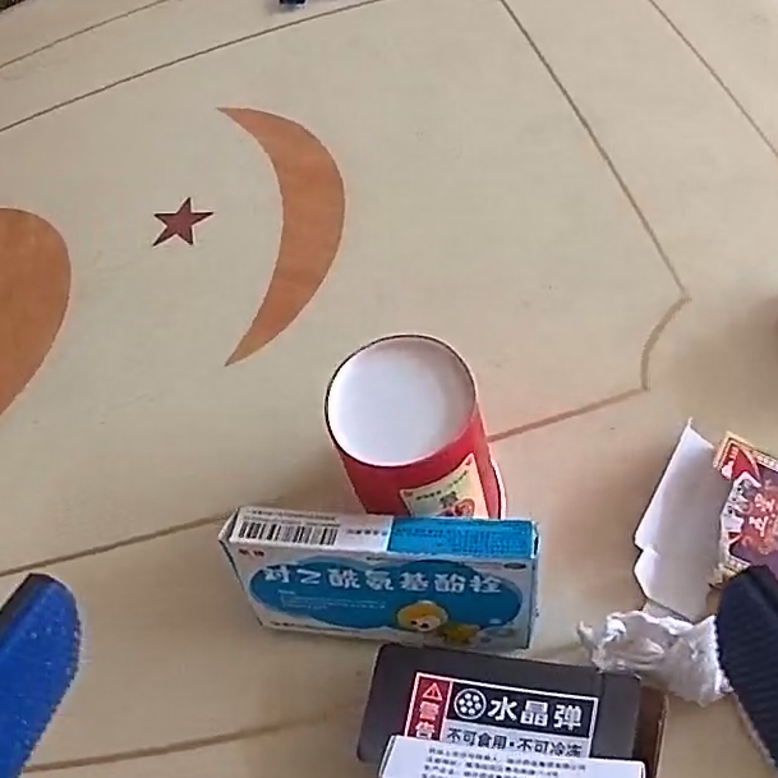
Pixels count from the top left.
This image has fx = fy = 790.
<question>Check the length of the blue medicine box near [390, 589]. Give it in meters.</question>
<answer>0.113</answer>
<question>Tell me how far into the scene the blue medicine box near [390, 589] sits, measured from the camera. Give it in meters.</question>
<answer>0.277</answer>
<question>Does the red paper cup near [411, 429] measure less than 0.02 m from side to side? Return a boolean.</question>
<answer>false</answer>
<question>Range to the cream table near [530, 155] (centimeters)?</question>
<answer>43.5</answer>
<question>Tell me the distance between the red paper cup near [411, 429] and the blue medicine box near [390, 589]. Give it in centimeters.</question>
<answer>6.2</answer>
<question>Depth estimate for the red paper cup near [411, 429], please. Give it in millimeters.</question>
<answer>263</answer>
